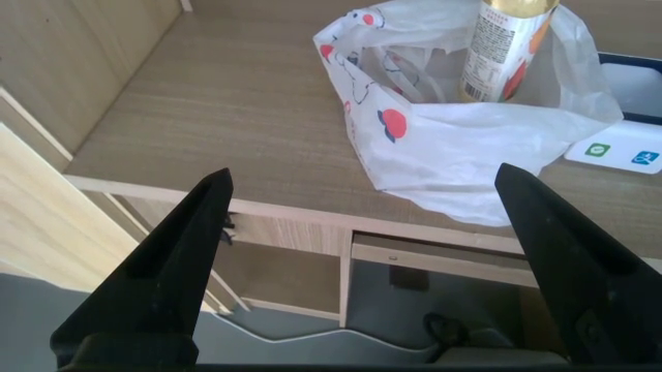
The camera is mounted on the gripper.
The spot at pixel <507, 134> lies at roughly 27.5 cm from the camera.
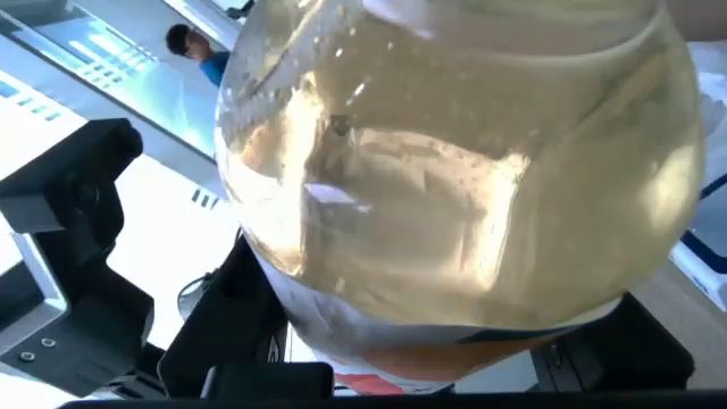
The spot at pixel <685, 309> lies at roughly 39.2 cm from the camera.
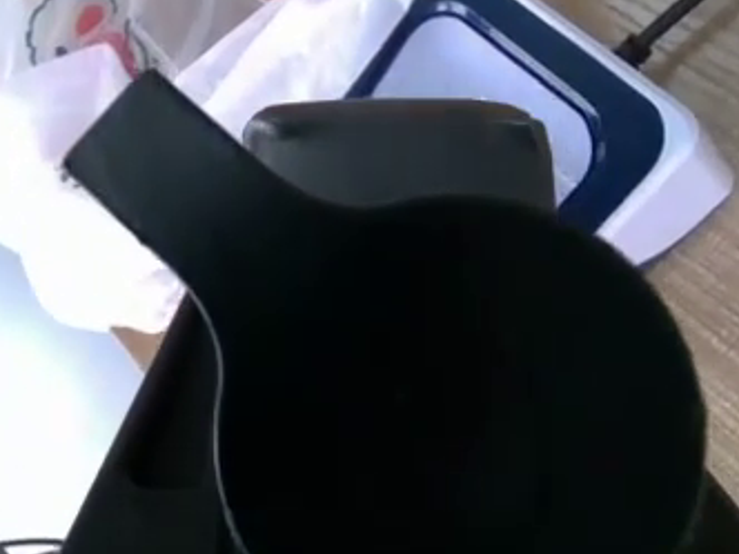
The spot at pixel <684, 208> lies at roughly 19.8 cm from the camera.
